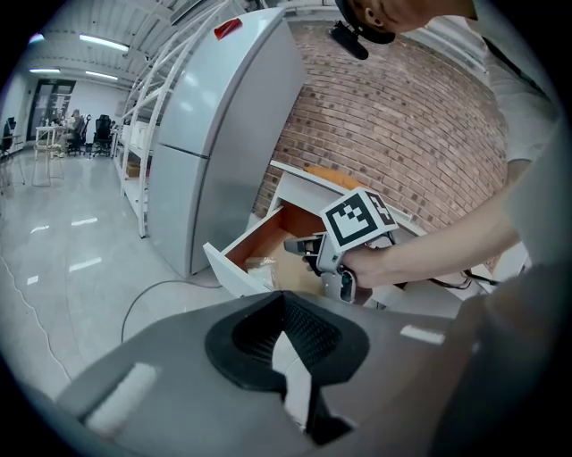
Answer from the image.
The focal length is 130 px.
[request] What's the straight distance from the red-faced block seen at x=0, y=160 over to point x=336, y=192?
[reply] I don't see any red-faced block in this image.
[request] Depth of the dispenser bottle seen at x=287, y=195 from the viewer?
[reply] I can't find the dispenser bottle in this picture.
